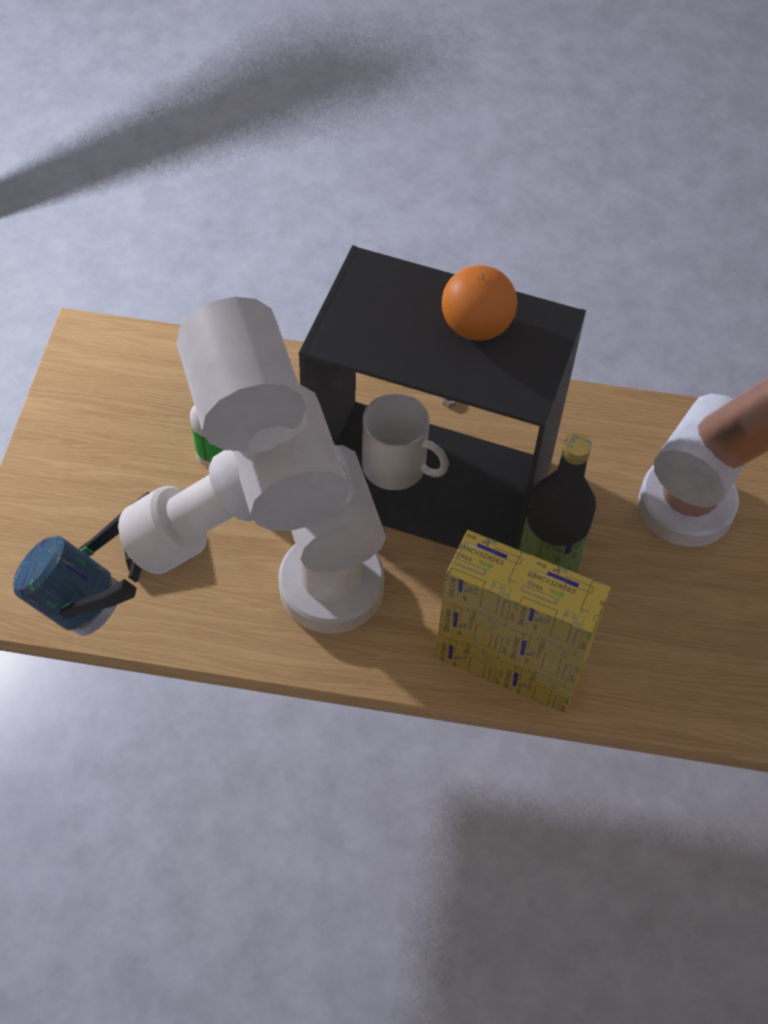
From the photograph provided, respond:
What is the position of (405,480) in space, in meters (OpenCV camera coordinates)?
(0.028, -0.041, 1.737)

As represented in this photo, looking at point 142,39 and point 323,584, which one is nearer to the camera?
point 323,584

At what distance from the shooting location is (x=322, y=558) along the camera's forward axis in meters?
1.498

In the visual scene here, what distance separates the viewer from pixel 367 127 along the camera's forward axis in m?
3.119

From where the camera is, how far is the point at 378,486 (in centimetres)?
175.4

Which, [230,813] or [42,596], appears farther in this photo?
[230,813]

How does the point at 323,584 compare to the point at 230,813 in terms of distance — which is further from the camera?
the point at 230,813

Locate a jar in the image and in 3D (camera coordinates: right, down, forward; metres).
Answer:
(62, 583), at (-0.349, 0.078, 1.443)

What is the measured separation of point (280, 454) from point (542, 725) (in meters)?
0.530

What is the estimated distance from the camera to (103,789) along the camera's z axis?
2.239 m

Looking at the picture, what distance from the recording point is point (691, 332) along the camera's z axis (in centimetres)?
280.7

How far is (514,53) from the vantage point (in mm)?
3273

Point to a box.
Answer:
(518,620)

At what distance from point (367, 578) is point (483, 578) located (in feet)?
0.773

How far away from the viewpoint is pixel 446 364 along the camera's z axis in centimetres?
148.1

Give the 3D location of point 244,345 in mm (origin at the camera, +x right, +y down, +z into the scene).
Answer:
(-129, -154, 1226)

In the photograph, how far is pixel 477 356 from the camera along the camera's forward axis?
4.883ft

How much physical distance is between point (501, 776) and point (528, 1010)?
38.3cm

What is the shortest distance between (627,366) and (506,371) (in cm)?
133.6
